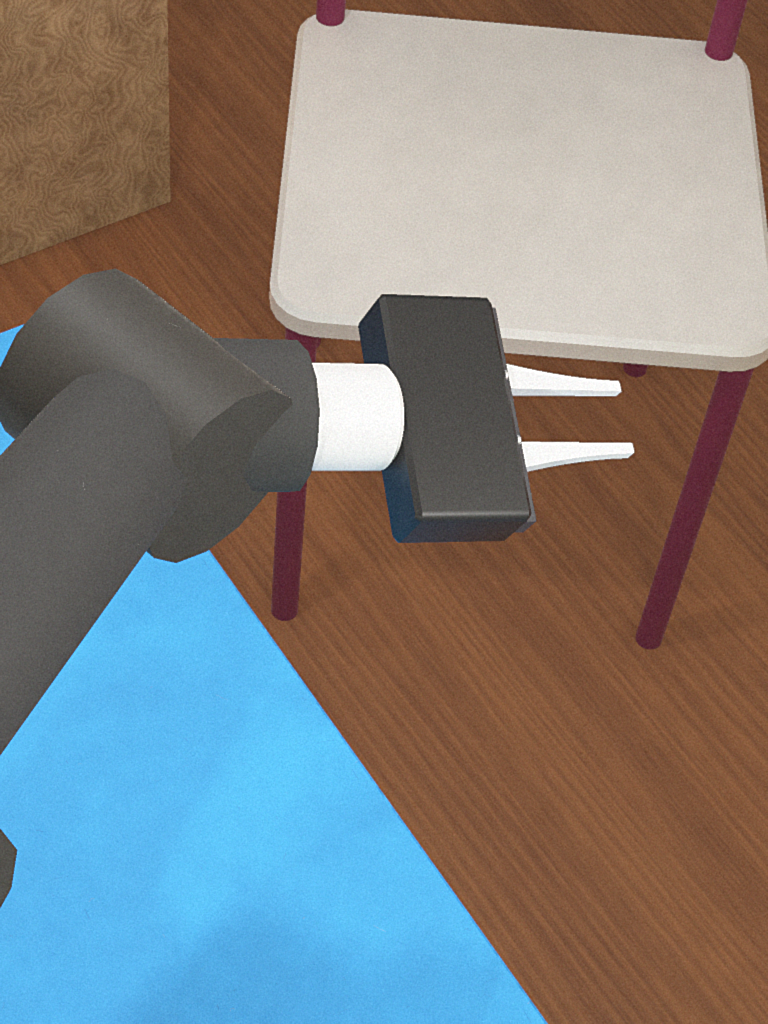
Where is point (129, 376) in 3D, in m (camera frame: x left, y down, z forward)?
(0.108, -0.058, 0.820)

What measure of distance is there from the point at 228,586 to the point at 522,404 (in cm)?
104.7

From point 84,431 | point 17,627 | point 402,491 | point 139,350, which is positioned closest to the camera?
point 17,627

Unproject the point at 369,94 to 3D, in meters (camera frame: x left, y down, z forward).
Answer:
(0.014, -0.390, 1.804)

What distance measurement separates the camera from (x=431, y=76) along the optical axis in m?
1.83

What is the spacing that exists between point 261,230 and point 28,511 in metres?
1.65

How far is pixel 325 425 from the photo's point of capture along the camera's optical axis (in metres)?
0.87

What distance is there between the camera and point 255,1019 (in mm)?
1024

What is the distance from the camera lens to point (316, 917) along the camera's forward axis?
1.06 m

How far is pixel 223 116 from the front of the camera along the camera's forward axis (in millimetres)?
2459

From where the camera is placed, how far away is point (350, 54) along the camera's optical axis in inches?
72.35

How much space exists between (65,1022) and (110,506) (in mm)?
382

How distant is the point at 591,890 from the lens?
5.992 feet

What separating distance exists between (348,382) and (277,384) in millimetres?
41

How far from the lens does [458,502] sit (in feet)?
2.91

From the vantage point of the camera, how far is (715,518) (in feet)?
6.94

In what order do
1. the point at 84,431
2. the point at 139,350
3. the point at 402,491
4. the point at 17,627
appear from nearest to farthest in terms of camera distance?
the point at 17,627
the point at 84,431
the point at 139,350
the point at 402,491

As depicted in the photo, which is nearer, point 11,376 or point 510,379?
point 11,376

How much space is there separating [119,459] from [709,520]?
4.658ft

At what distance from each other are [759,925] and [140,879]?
2.995 feet

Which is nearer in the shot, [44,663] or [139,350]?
[44,663]

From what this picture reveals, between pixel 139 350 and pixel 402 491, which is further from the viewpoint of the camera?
pixel 402 491

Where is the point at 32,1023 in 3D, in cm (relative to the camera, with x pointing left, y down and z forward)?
(18.4, 26.8, 101.3)
